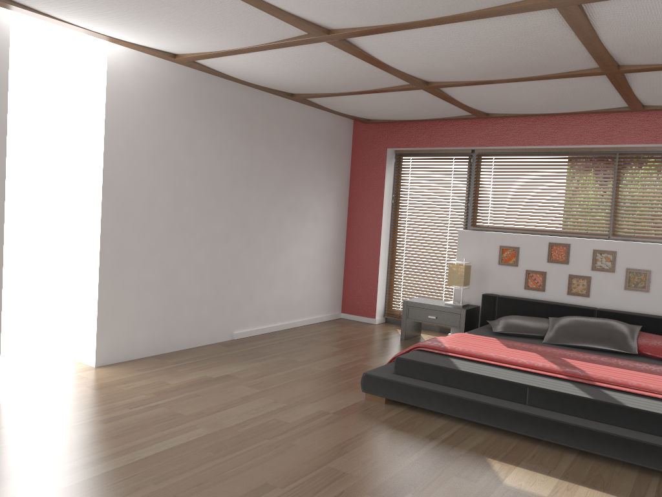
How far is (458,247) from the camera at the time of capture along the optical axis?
6.19 metres

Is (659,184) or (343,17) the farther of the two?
(659,184)

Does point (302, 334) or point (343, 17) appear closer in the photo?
point (343, 17)

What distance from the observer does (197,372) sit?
443 centimetres

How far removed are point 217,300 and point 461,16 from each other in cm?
342

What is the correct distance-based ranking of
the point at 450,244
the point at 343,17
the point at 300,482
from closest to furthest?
the point at 300,482 < the point at 343,17 < the point at 450,244

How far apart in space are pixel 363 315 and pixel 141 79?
3.79 m

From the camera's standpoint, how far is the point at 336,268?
7.02 m

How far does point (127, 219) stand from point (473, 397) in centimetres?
291

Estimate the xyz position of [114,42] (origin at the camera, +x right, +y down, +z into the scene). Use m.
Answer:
(-1.48, -1.41, 3.94)

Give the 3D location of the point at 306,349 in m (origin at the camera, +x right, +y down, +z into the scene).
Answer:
(-0.23, 0.95, 5.41)

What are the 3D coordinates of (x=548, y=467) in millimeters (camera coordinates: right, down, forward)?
(1167, 1174, 3075)

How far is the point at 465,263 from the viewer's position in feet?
19.2

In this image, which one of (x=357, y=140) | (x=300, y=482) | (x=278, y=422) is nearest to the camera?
(x=300, y=482)

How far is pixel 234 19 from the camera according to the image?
326 centimetres

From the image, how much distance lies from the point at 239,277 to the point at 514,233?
9.69 ft

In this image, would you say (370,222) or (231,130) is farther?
(370,222)

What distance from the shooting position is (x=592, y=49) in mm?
3437

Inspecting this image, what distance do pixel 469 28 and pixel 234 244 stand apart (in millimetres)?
3124

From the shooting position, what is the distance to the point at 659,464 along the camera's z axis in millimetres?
2993

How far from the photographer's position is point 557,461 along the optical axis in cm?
317

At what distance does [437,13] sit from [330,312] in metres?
4.50

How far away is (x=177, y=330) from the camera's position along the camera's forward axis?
503 cm
